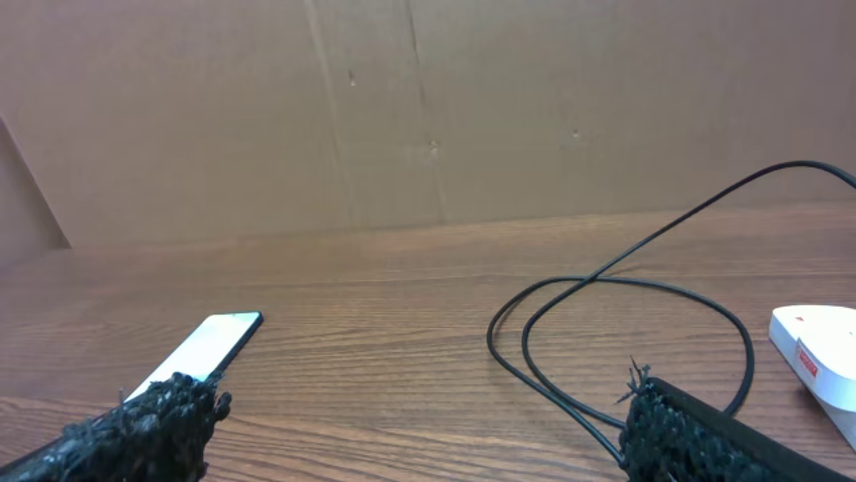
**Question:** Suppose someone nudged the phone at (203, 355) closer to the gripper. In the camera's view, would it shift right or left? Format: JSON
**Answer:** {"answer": "right"}

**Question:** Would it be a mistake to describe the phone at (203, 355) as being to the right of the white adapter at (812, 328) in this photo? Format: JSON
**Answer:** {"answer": "yes"}

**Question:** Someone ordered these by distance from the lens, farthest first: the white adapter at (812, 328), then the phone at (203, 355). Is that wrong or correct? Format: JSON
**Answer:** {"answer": "wrong"}

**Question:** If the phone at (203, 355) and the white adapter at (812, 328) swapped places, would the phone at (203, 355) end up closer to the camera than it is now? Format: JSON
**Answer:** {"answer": "yes"}

